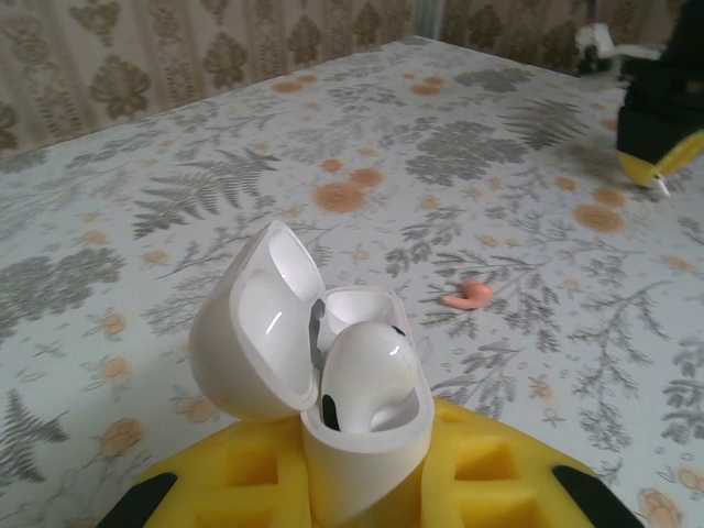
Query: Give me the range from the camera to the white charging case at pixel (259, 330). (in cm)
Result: 6.4 centimetres
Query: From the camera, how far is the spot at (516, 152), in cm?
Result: 44.4 centimetres
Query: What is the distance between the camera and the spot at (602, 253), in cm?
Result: 32.5 centimetres
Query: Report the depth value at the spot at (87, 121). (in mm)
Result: 477 millimetres
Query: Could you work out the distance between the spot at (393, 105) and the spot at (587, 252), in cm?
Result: 30.5 centimetres
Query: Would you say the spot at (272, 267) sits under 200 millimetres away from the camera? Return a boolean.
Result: true
